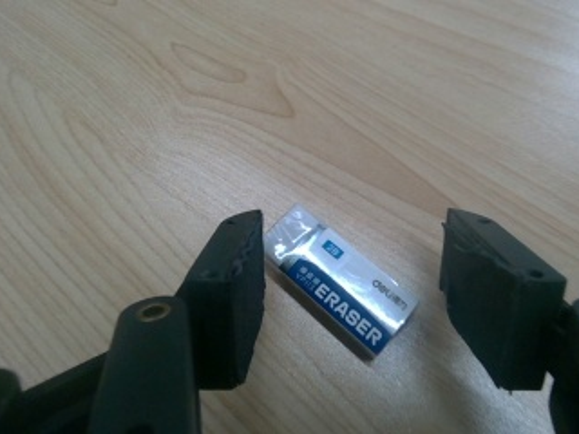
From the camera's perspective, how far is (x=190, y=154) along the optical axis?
0.446 feet

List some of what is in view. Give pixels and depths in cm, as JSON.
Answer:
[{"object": "small eraser", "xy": [341, 293], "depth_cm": 9.9}]

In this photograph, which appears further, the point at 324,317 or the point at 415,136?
the point at 415,136

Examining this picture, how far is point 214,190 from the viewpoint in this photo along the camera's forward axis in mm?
129

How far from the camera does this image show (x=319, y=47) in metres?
0.152

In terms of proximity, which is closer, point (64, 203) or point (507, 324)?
point (507, 324)

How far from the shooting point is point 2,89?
0.513 ft

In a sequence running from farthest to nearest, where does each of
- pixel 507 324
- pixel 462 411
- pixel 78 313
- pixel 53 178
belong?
pixel 53 178 → pixel 78 313 → pixel 462 411 → pixel 507 324

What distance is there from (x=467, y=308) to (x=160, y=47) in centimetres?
14.7

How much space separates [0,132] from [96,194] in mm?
48

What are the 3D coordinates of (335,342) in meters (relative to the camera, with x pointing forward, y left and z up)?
(0.106, -0.013, -0.034)

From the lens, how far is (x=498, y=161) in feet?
0.408

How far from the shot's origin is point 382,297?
9.8 centimetres

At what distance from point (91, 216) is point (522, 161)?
14.1cm

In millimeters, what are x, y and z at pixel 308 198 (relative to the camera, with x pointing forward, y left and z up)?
(125, -6, 6)

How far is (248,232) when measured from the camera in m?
0.085

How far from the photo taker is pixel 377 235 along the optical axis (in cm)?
11.8

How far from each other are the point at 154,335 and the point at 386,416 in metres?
0.066
